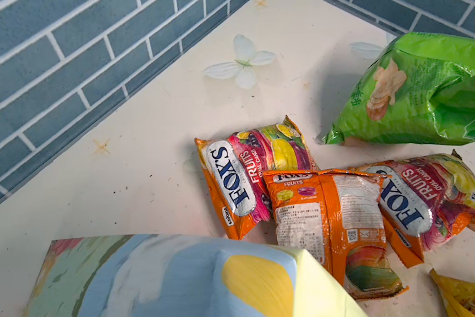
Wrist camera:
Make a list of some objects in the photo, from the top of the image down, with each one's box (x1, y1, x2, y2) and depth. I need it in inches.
1. orange candy bag: [195, 116, 316, 240], 14.4 in
2. orange candy bag: [264, 170, 406, 299], 12.5 in

